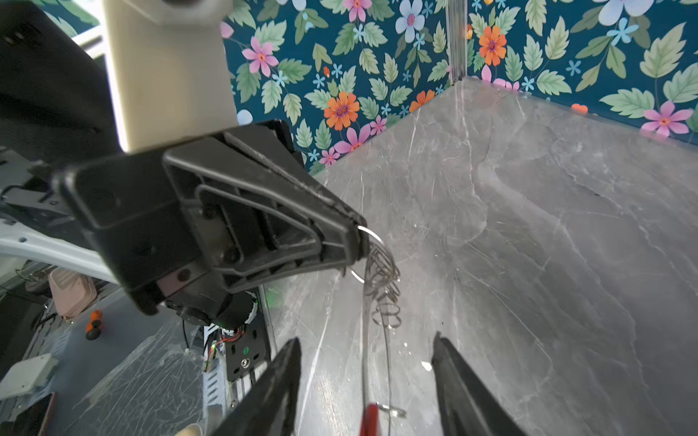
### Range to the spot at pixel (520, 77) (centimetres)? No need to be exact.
About 60 centimetres

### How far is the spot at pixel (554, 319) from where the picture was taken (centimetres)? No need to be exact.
About 31 centimetres

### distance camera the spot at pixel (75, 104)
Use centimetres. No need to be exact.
About 13 centimetres

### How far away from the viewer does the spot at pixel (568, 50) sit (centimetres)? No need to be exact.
About 49 centimetres

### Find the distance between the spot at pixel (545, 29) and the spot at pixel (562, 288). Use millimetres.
About 497 millimetres

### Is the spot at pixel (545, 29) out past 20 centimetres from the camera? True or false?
True

